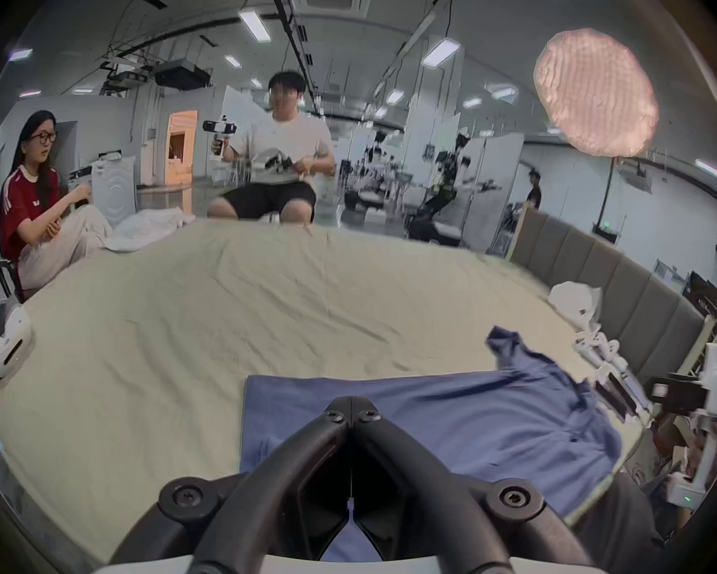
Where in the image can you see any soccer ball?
not in frame
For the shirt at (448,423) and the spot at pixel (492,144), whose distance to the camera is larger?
the spot at pixel (492,144)
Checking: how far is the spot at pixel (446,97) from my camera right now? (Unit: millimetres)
approximately 4617 millimeters
